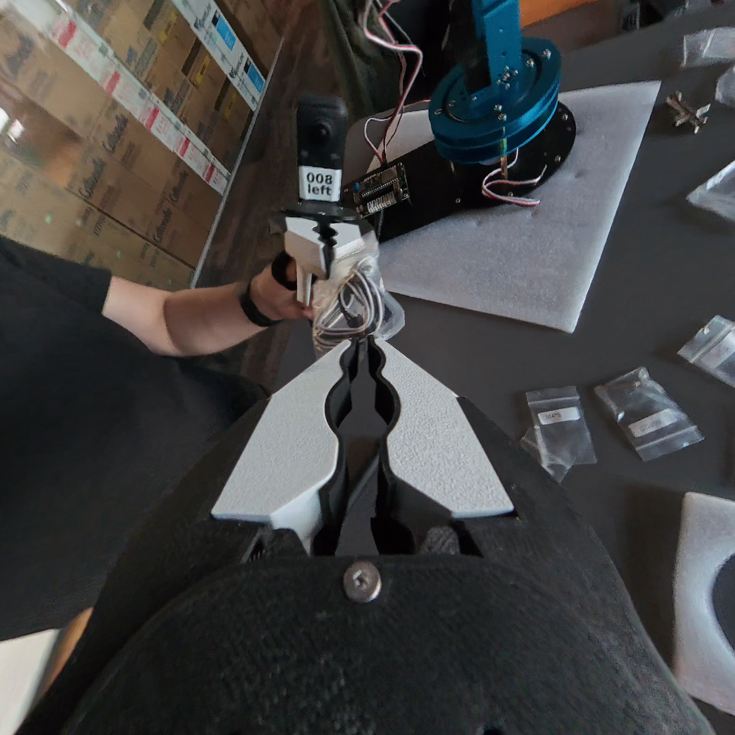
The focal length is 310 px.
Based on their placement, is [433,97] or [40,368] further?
[433,97]

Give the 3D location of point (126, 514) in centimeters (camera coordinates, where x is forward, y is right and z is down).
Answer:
(32.7, -25.6, 15.6)

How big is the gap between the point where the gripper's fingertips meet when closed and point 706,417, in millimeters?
267

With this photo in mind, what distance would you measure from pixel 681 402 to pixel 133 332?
0.558 metres

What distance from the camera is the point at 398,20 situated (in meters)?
1.053

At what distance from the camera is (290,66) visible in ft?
9.425

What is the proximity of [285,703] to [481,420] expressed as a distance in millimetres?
70

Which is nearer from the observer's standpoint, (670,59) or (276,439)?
(276,439)

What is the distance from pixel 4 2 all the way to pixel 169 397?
264.1 cm

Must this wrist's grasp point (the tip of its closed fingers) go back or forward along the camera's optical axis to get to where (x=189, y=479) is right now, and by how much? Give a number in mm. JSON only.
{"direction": "back", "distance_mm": 82}

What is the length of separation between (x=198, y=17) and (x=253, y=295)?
3484 mm

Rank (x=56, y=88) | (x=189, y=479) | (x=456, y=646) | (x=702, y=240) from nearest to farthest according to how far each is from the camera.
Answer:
1. (x=456, y=646)
2. (x=189, y=479)
3. (x=702, y=240)
4. (x=56, y=88)

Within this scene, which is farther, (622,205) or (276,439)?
(622,205)

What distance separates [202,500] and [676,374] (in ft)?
1.077

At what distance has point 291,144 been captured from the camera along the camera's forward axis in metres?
2.487

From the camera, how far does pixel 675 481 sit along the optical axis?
0.734ft

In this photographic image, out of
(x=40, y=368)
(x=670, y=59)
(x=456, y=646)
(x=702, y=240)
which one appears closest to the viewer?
(x=456, y=646)

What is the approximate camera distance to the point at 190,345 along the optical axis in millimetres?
413

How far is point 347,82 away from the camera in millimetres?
1192

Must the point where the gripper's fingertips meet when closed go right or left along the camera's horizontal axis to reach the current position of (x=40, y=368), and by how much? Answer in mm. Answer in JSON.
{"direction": "left", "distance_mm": 307}

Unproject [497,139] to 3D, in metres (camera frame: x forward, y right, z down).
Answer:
(0.291, 0.123, -0.215)

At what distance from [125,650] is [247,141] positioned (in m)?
3.636

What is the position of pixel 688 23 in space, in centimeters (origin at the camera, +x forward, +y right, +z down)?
(32.0, 33.3, -35.7)

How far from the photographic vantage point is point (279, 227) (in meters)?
0.230

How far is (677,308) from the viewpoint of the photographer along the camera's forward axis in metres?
0.253

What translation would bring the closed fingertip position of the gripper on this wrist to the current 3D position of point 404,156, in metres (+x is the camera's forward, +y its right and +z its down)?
(0.264, 0.052, -0.273)

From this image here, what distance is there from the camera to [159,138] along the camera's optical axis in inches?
85.40
